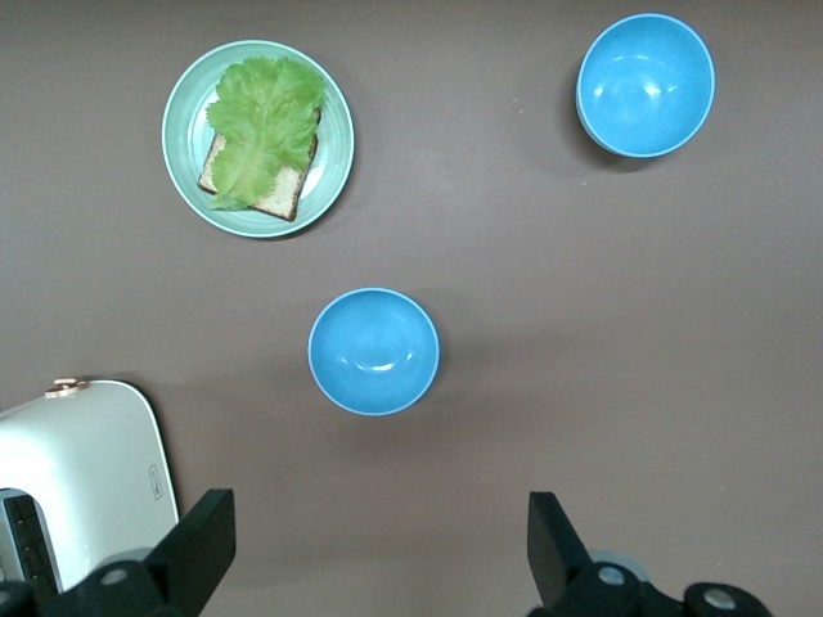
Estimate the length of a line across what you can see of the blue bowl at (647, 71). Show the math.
Actual span ≈ 13.0 cm
Edge pixels: (578, 85), (714, 85)
Span in the image = 714 − 578 = 136 px
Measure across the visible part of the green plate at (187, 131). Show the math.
Actual span ≈ 20.2 cm
Edge pixels: (187, 69), (327, 209)
Span in the image = √((327 − 187)² + (209 − 69)²) = 198 px
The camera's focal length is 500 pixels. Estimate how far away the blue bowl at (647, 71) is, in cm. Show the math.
Distance = focal length × actual span / span in the image = 500 × 13.0 / 136 = 47.8 cm
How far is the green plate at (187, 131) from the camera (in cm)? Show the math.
Distance = focal length × actual span / span in the image = 500 × 20.2 / 198 = 51.0 cm
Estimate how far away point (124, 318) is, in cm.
56.2
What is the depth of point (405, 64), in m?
0.53
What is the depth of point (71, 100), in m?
0.54
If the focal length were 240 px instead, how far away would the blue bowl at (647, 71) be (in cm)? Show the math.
Distance = focal length × actual span / span in the image = 240 × 13.0 / 136 = 22.9 cm
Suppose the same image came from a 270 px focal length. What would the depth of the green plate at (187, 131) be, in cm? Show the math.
Distance = focal length × actual span / span in the image = 270 × 20.2 / 198 = 27.5 cm
